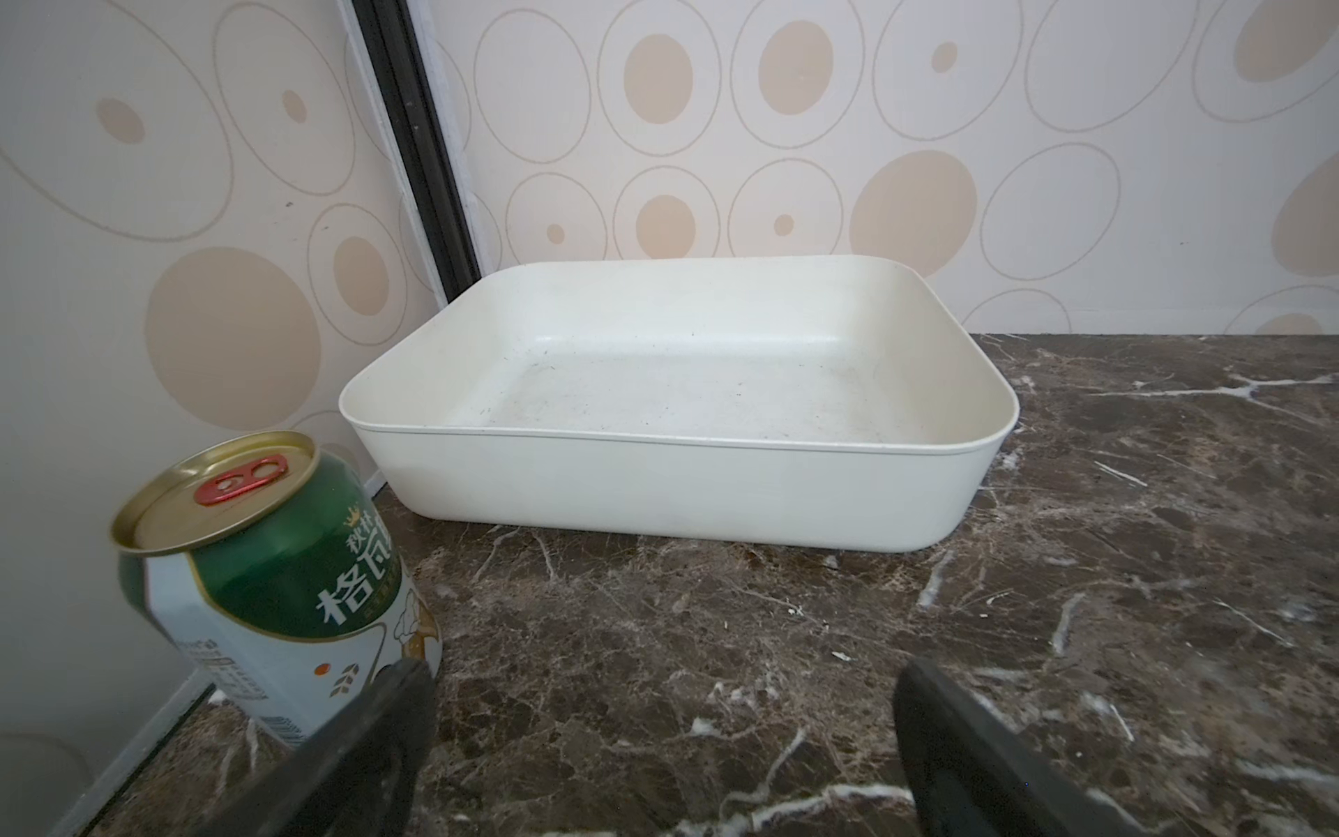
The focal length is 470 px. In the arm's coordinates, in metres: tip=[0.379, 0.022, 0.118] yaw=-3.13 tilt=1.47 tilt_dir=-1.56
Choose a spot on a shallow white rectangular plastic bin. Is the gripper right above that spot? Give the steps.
Shallow white rectangular plastic bin: at (732, 399)
Spot straight below the gripper: below the image
Error right in the image ≈ 0.055 m
Error up in the image ≈ 0.279 m
Image right, in the arm's axes = (cos(yaw), sin(yaw)) = (cos(-3.13), sin(-3.13)) = (-1.000, -0.012)
Image up, in the arm's axes = (-sin(yaw), cos(yaw)) = (0.012, -1.000)
Move = error right × image right + error up × image up = 0.055 × (-1.000, -0.012) + 0.279 × (0.012, -1.000) = (-0.052, -0.280) m
Target = tip + move = (0.379, 0.022) + (-0.052, -0.280) = (0.327, -0.258) m
Distance to move = √((-0.052)² + (-0.280)²) = 0.285 m
Lined up (within 0.02 m)? 0.285 ≥ 0.02, so no
